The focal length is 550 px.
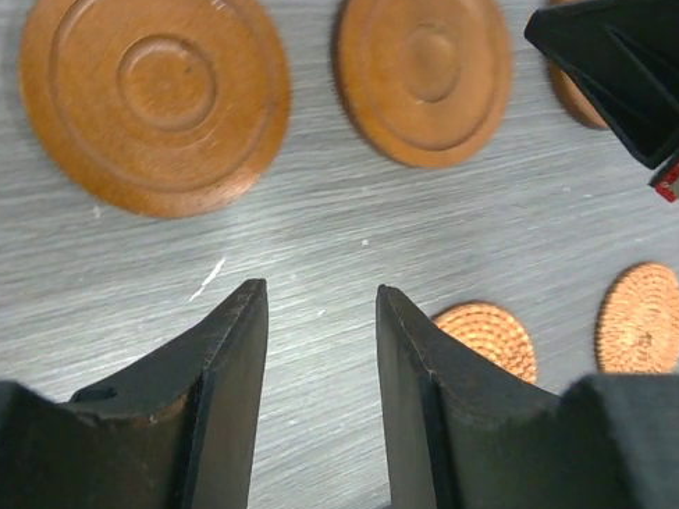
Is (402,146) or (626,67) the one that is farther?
(402,146)

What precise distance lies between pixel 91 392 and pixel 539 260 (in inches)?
12.40

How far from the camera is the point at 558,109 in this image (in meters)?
0.338

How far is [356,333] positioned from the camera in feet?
0.946

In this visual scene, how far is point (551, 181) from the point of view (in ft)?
1.122

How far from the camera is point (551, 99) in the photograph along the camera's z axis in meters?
0.334

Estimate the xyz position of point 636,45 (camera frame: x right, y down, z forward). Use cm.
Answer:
(10.6, -7.5, 19.2)

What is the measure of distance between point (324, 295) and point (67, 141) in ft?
0.449

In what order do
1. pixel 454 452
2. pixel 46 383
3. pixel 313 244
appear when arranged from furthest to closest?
pixel 313 244 > pixel 46 383 > pixel 454 452

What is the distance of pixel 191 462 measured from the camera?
0.069m

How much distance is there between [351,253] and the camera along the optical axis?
0.280 metres

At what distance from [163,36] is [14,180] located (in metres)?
0.082

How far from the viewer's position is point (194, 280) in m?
0.244

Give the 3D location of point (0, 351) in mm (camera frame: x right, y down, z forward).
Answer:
(-133, 38, 211)

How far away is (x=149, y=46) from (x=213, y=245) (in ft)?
0.290

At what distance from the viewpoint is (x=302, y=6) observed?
25.1 centimetres

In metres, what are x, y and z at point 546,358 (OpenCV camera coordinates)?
(0.134, 0.067, 0.360)

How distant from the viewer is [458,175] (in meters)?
0.307

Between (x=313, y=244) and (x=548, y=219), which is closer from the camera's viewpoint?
(x=313, y=244)

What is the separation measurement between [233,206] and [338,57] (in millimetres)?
86

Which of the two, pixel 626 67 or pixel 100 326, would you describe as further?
pixel 100 326

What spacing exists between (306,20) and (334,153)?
0.064 meters

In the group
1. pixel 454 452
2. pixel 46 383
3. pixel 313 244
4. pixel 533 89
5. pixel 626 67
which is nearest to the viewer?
pixel 454 452
